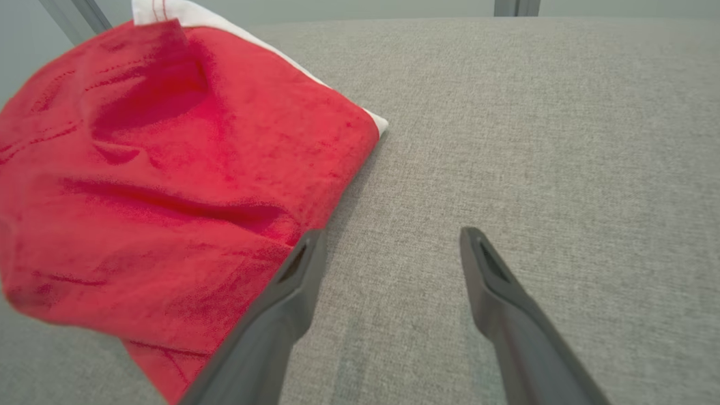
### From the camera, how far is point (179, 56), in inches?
The depth is 6.5 in.

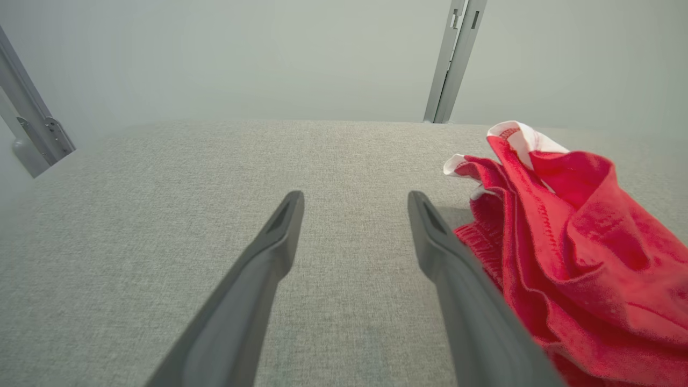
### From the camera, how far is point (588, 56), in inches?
The depth is 23.9 in.

